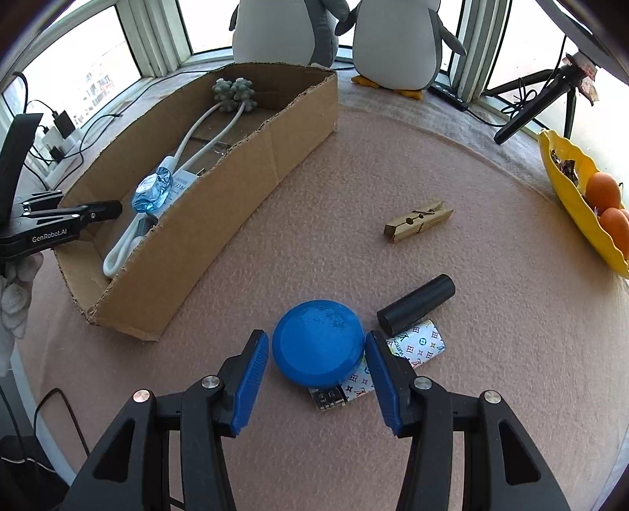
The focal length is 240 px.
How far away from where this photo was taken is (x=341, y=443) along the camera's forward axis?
0.352ft

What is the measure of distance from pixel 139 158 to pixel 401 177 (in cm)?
26.4

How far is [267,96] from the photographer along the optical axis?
0.231m

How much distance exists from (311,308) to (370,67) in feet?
1.067

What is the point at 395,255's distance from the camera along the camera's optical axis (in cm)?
15.9

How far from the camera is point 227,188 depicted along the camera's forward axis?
0.438 ft

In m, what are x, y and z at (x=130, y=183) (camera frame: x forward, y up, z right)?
(0.201, 0.082, -0.198)

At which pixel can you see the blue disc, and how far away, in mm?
(318,341), 117 mm

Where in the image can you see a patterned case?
(424,342)

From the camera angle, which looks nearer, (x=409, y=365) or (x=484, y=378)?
(x=409, y=365)

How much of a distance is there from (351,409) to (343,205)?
0.454 ft

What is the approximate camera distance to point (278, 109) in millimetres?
241

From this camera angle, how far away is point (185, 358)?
0.132m

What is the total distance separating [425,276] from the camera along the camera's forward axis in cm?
15.1

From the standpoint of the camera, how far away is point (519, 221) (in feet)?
0.561

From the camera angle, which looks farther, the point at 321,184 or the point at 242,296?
the point at 321,184

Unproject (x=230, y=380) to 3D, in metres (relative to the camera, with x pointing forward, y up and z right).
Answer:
(0.075, -0.044, -0.030)

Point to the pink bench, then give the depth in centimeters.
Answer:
(472, 373), 11.9 centimeters

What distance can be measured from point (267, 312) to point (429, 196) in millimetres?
154

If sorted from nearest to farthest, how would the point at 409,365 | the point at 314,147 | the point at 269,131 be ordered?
the point at 409,365 < the point at 269,131 < the point at 314,147
